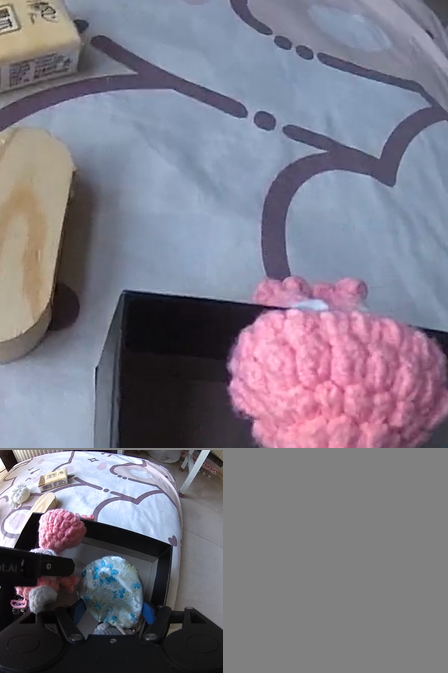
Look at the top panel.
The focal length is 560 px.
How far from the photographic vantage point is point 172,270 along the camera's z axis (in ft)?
0.763

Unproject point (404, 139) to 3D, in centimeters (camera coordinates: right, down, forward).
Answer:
(10.7, -5.6, 33.0)

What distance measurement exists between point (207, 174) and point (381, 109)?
136 mm

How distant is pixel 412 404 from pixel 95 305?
0.135 m

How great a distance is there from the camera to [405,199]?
0.988 ft

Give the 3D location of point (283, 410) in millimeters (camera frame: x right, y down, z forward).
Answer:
(13, 43, 123)

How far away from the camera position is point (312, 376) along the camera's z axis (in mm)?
122

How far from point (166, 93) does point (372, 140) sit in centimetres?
12.1

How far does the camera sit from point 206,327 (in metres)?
0.167

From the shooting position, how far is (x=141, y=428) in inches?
7.52

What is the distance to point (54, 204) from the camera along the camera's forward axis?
8.19 inches

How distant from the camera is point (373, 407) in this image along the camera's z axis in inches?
4.66

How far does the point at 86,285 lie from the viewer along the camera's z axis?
8.58 inches

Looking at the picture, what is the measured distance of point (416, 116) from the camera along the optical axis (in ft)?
1.145

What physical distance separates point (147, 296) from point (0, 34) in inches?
6.74

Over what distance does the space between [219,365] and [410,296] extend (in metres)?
0.116

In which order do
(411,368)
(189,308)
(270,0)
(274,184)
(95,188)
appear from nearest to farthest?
(411,368)
(189,308)
(95,188)
(274,184)
(270,0)

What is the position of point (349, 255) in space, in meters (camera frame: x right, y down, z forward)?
(0.060, 0.015, 0.266)

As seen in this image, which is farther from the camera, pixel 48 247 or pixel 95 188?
pixel 95 188

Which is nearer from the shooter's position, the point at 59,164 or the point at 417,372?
the point at 417,372

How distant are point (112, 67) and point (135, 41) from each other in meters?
0.027

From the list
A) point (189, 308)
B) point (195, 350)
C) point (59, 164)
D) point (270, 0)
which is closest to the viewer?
point (189, 308)

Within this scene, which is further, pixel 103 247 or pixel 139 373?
pixel 103 247
